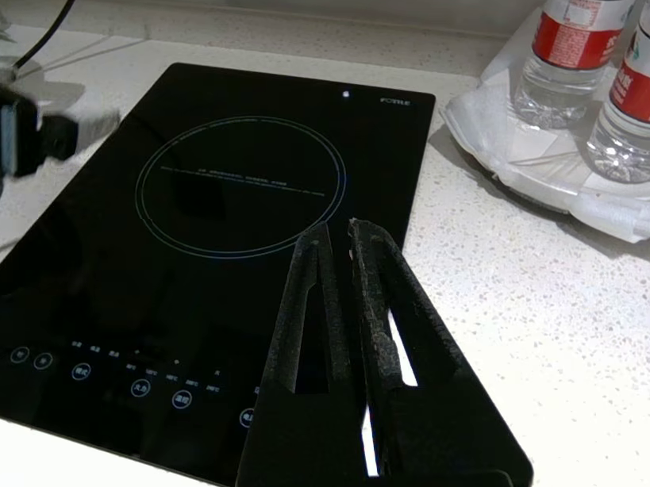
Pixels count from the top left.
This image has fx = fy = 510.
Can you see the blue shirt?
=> no
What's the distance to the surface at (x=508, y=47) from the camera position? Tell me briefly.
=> Close to 0.523 m.
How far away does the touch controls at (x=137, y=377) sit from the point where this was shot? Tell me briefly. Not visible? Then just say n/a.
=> The touch controls at (x=137, y=377) sits about 0.334 m away.
